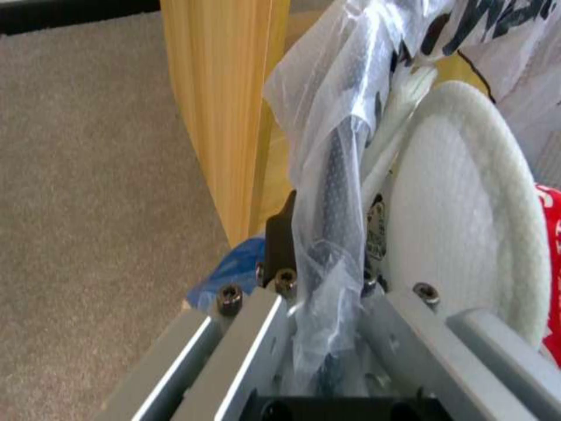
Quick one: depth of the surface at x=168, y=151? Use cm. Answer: I'd say 58.3 cm.
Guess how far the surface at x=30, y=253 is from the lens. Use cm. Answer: About 45.2 cm from the camera.
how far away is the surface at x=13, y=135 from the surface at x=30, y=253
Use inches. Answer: 8.4 in or so.
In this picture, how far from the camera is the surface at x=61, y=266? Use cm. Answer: Approximately 45.0 cm.
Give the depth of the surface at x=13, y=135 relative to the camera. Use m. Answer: The surface at x=13, y=135 sits about 0.542 m away.
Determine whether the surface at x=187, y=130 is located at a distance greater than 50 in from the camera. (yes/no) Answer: no
